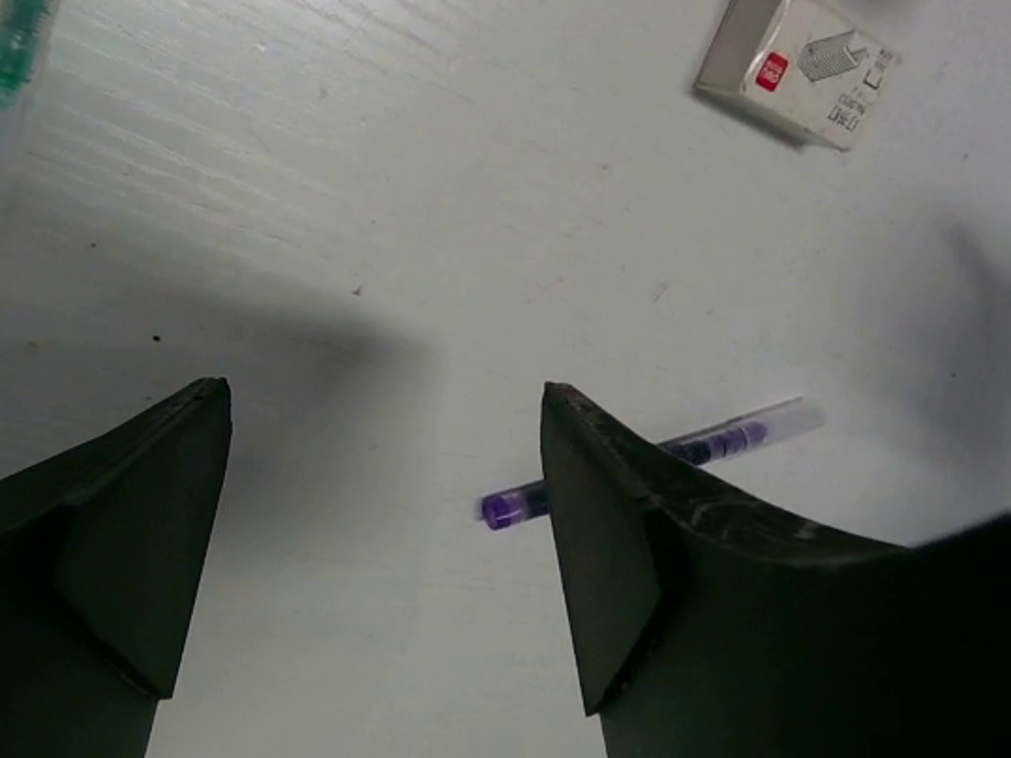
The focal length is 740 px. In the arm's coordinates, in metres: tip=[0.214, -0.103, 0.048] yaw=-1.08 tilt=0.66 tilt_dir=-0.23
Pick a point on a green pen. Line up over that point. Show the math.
Green pen: pixel (17, 17)
Spot straight below the gripper: (317, 328)
Gap right in the picture ≈ -0.053 m
Gap up in the picture ≈ 0.073 m
Picture right, in the arm's axes = (cos(yaw), sin(yaw)) = (cos(-1.08), sin(-1.08)) = (0.471, -0.882)
Picture up, in the arm's axes = (-sin(yaw), cos(yaw)) = (0.882, 0.471)
Move = gap right * picture right + gap up * picture up = -0.053 * (0.471, -0.882) + 0.073 * (0.882, 0.471) = (0.039, 0.081) m
Goal = tip + move = (0.214, -0.103) + (0.039, 0.081) = (0.253, -0.022) m
Distance to move = sqrt(0.039^2 + 0.081^2) = 0.090 m
Lined up before moving (within 0.02 m)? 0.090 >= 0.02, so no
